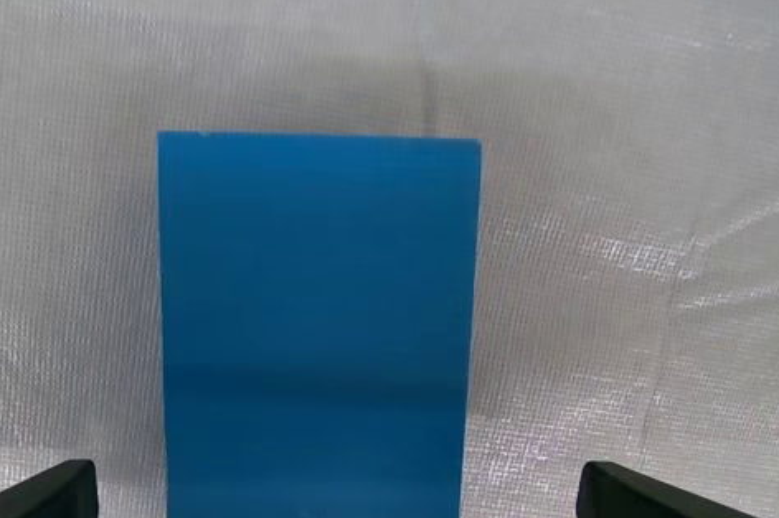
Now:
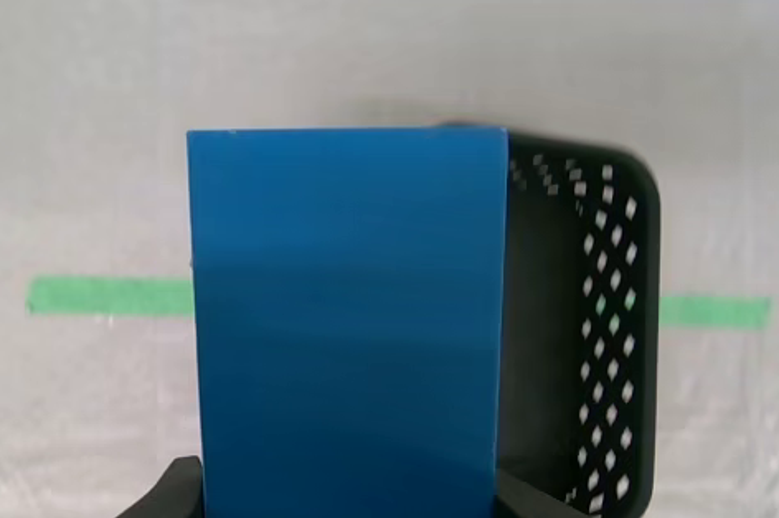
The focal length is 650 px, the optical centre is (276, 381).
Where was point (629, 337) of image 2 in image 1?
out of view
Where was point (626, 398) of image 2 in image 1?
out of view
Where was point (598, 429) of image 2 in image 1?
out of view
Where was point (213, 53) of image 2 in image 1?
out of view
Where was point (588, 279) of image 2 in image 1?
out of view
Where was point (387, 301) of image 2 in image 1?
moved
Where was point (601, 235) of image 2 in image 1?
out of view
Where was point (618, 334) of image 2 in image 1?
out of view
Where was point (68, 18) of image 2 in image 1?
out of view
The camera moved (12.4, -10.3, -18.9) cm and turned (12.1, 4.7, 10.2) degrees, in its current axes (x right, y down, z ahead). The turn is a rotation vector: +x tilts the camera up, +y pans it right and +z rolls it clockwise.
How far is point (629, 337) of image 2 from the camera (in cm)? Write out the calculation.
Same point in image 1: out of view, so can't triangulate
Depth: about 33.1 cm
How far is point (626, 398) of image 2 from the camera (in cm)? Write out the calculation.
Same point in image 1: out of view, so can't triangulate
Depth: about 33.2 cm
